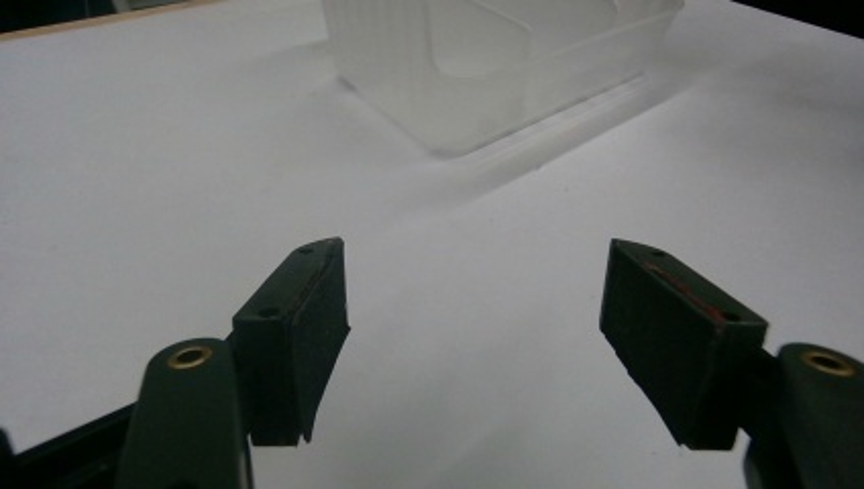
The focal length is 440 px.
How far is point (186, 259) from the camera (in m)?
0.195
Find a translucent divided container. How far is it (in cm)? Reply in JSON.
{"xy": [414, 56], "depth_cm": 21.4}
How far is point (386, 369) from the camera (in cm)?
16.6
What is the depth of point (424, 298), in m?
0.189
